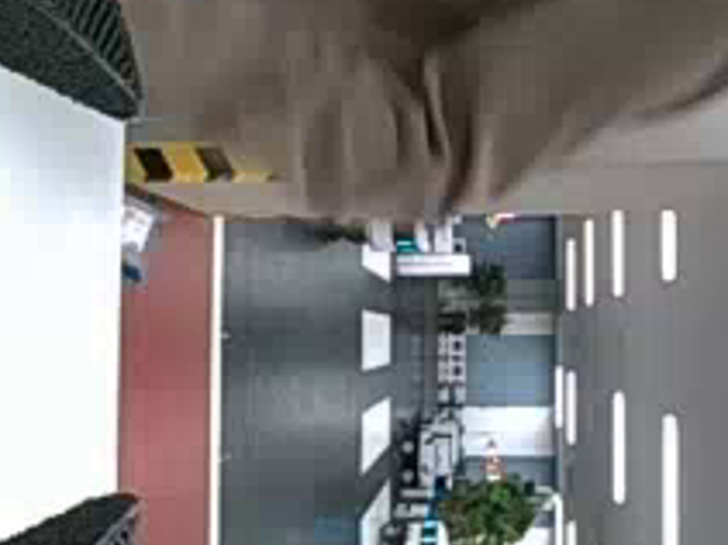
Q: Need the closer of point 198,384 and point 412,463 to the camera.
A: point 198,384
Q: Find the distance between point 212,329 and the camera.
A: ~10.3 feet
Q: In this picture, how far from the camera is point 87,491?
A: ~1.8 feet
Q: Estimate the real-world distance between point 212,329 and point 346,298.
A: ~9.9 feet
